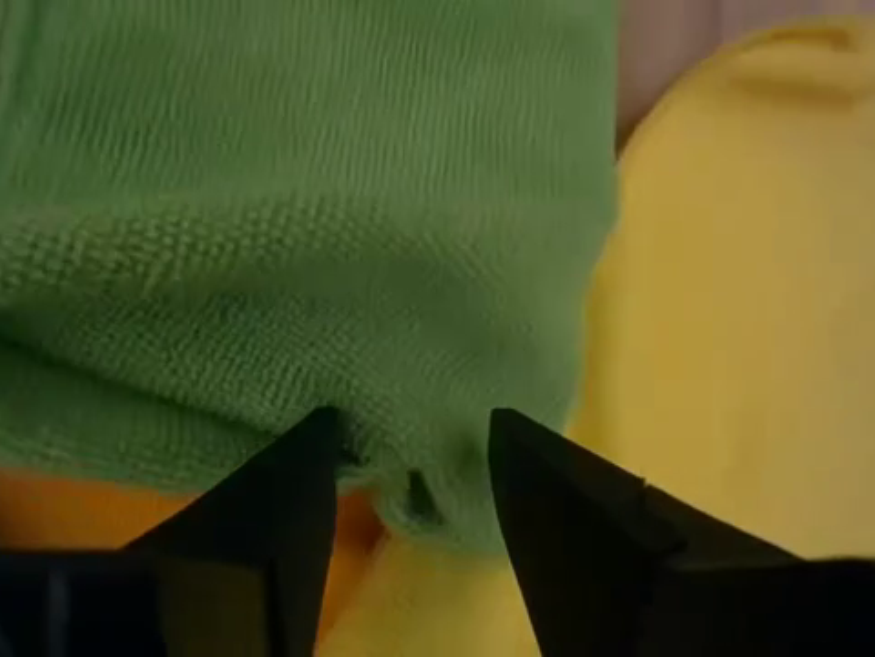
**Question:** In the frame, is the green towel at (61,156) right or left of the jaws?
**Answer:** left

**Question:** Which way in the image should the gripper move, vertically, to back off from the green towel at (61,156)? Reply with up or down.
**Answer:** down

